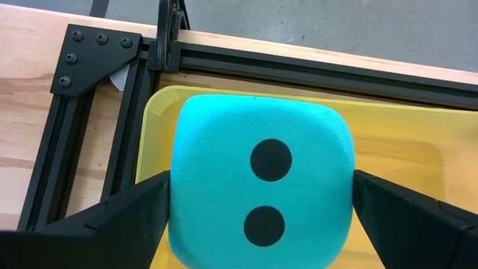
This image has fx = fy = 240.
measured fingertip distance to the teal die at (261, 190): 1.3 cm
